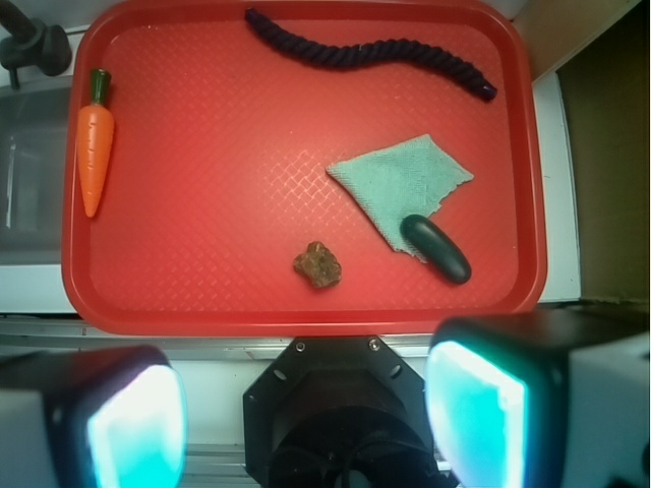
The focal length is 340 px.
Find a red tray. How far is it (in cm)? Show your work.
Position in the image: (305, 315)
Edge pixels: (66, 168), (539, 168)
Apparent span = 539 - 66 = 473 px
True span ≈ 41.5 cm
Depth = focal length * true span / apparent span = 340 * 41.5 / 473 = 29.8 cm
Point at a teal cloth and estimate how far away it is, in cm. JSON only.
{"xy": [402, 184], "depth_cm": 28.9}
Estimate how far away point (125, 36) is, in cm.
29.5
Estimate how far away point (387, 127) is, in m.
0.30
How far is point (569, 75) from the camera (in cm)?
30.0
